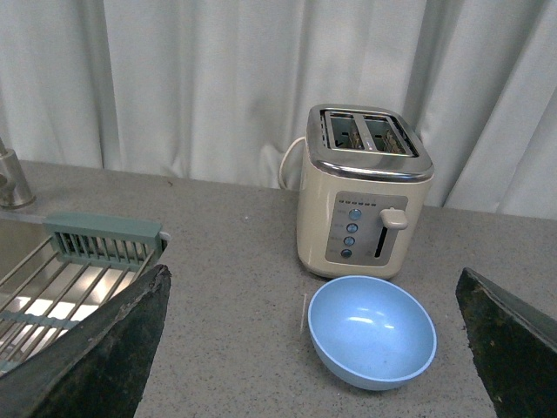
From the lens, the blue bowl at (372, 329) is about 0.42 meters away.
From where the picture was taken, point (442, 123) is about 0.57 meters away.
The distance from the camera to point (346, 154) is 0.42 meters.
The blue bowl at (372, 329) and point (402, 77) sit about 0.38 meters from each other.
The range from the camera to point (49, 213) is 0.59 meters.
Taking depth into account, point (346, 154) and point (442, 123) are 0.26 meters apart.
